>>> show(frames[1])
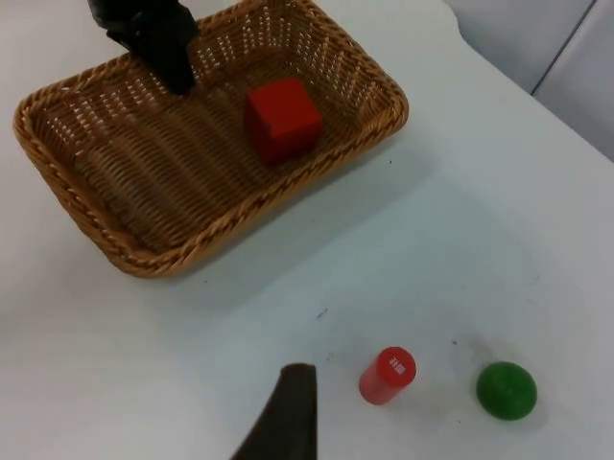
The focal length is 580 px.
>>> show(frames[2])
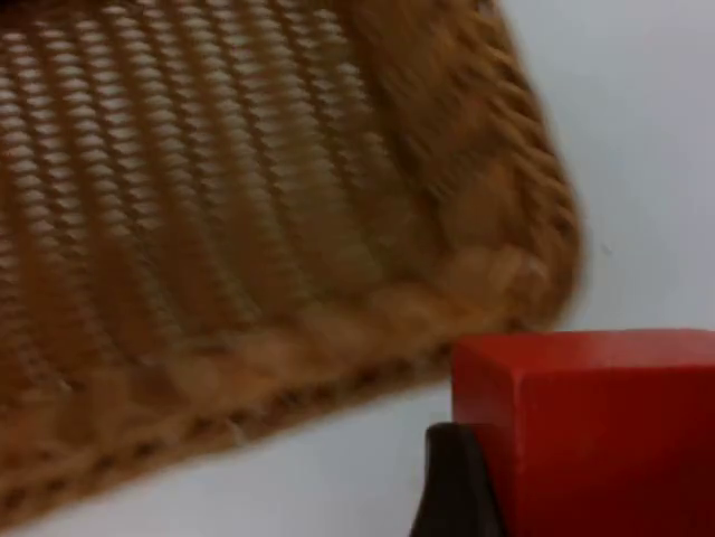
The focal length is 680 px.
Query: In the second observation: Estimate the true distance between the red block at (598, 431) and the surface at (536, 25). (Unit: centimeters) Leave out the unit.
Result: 38.1
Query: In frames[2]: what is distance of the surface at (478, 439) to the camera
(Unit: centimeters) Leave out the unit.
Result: 10.4
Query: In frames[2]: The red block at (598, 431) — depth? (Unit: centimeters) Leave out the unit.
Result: 8.3
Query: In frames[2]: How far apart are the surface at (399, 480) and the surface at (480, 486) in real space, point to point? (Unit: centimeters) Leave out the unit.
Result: 28.3
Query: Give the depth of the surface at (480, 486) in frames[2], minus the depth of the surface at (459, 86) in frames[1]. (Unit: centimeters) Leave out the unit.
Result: -53.3
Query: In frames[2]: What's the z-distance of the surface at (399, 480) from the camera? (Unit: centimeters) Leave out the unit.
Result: 36.4
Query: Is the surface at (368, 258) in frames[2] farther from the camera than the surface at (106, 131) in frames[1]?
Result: No.
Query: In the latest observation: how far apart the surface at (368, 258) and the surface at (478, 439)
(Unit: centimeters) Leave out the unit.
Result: 26.2
